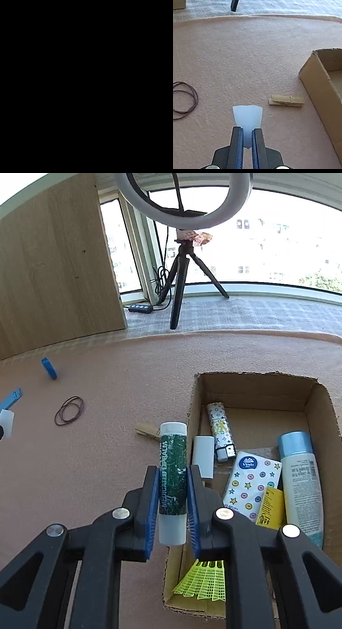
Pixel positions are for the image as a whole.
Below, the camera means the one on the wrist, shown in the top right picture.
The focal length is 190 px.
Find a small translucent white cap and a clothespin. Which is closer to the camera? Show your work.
Small translucent white cap: pixel (247, 115), depth: about 12.8 cm
Clothespin: pixel (285, 101), depth: about 29.8 cm
Comparison: 12.8 < 29.8
Answer: small translucent white cap
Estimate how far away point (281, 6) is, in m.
0.51
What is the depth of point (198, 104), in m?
0.27
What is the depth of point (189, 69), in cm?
30.0
